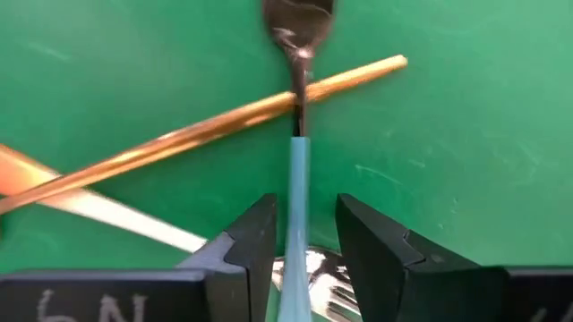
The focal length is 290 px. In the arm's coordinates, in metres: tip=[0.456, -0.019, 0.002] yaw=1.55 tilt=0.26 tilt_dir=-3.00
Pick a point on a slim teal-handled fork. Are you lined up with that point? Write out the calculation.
Slim teal-handled fork: at (297, 170)
Going straight down, the gripper lands at: (312, 209)
Gap right in the image: about -0.006 m
Gap up in the image: about 0.015 m
Image right, in the arm's axes = (cos(yaw), sin(yaw)) = (cos(1.55), sin(1.55)) = (0.021, 1.000)
Image up, in the arm's axes = (-sin(yaw), cos(yaw)) = (-1.000, 0.021)
Move = gap right * image right + gap up * image up = -0.006 * (0.021, 1.000) + 0.015 * (-1.000, 0.021) = (-0.015, -0.006) m
Target = tip + move = (0.456, -0.019) + (-0.015, -0.006) = (0.441, -0.025) m
Length of the move = sqrt((-0.015)^2 + (-0.006)^2) = 0.016 m
Lined up (within 0.02 m)? 0.016 < 0.02, so yes
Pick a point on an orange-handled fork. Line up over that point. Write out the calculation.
Orange-handled fork: at (37, 182)
Going straight down, the gripper lands at: (312, 209)
Gap right in the image: about -0.100 m
Gap up in the image: about 0.010 m
Image right, in the arm's axes = (cos(yaw), sin(yaw)) = (cos(1.55), sin(1.55)) = (0.021, 1.000)
Image up, in the arm's axes = (-sin(yaw), cos(yaw)) = (-1.000, 0.021)
Move = gap right * image right + gap up * image up = -0.100 * (0.021, 1.000) + 0.010 * (-1.000, 0.021) = (-0.012, -0.100) m
Target = tip + move = (0.456, -0.019) + (-0.012, -0.100) = (0.444, -0.119) m
Length of the move = sqrt((-0.012)^2 + (-0.100)^2) = 0.101 m
Lined up to begin with (within 0.02 m)? 0.101 >= 0.02, so no
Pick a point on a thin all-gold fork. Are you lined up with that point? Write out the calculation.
Thin all-gold fork: at (215, 130)
Going straight down, the gripper lands at: (312, 209)
Gap right in the image: about -0.036 m
Gap up in the image: about 0.029 m
Image right, in the arm's axes = (cos(yaw), sin(yaw)) = (cos(1.55), sin(1.55)) = (0.021, 1.000)
Image up, in the arm's axes = (-sin(yaw), cos(yaw)) = (-1.000, 0.021)
Move = gap right * image right + gap up * image up = -0.036 * (0.021, 1.000) + 0.029 * (-1.000, 0.021) = (-0.030, -0.035) m
Target = tip + move = (0.456, -0.019) + (-0.030, -0.035) = (0.426, -0.054) m
Length of the move = sqrt((-0.030)^2 + (-0.035)^2) = 0.046 m
Lined up (within 0.02 m)? 0.046 >= 0.02, so no
